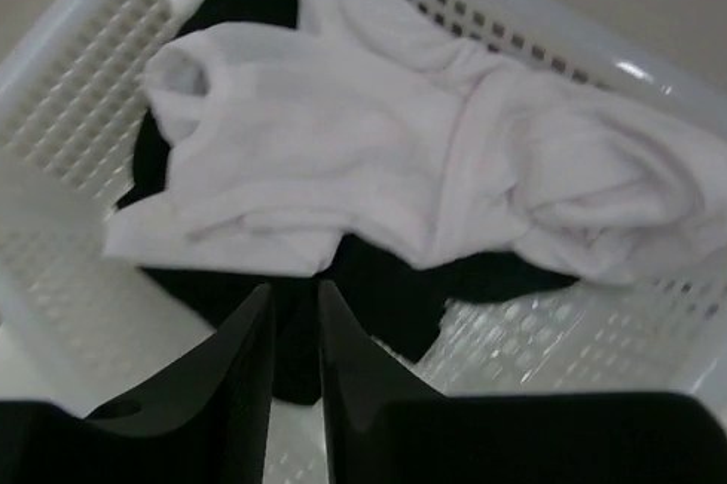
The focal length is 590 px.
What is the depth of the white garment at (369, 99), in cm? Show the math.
Physical size ≈ 26.0 cm
Edges: (146, 86), (672, 117)
Size in the image = √((672 − 146)² + (117 − 86)²) = 527 px
Distance from the camera = focal length × physical size ÷ size in the image = 590 × 26.0 ÷ 527 = 29.1 cm
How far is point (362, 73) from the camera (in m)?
0.294
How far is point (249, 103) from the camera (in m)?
0.312
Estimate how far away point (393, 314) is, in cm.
31.2
